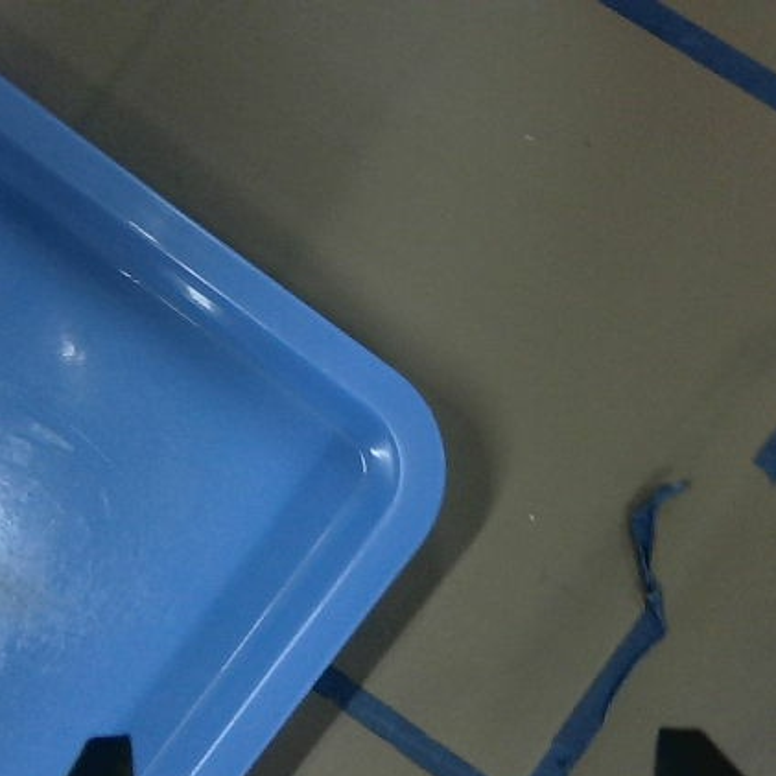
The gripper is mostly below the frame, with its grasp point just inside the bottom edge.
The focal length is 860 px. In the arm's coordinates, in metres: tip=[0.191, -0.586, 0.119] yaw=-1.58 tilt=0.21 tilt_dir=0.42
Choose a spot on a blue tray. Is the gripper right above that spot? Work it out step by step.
Blue tray: at (161, 480)
Where the gripper would land: (398, 649)
Gap right in the picture ≈ -0.079 m
Gap up in the picture ≈ 0.056 m
Picture right, in the arm's axes = (cos(yaw), sin(yaw)) = (cos(-1.58), sin(-1.58)) = (-0.009, -1.000)
Picture up, in the arm's axes = (-sin(yaw), cos(yaw)) = (1.000, -0.009)
Move = gap right * picture right + gap up * picture up = -0.079 * (-0.009, -1.000) + 0.056 * (1.000, -0.009) = (0.057, 0.078) m
Target = tip + move = (0.191, -0.586) + (0.057, 0.078) = (0.248, -0.508) m
Length of the move = sqrt(0.057^2 + 0.078^2) = 0.097 m
Lined up (within 0.02 m)? 0.097 >= 0.02, so no
